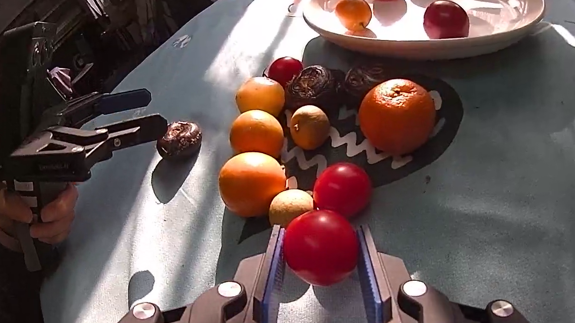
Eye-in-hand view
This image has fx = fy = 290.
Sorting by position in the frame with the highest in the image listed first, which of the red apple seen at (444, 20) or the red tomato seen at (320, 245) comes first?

the red apple

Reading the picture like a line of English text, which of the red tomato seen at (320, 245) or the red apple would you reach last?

the red apple

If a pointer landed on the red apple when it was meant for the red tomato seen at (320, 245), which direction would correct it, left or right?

left

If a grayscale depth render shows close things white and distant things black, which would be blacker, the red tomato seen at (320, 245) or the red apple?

the red apple

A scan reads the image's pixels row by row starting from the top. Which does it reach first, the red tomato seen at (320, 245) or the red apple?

the red apple

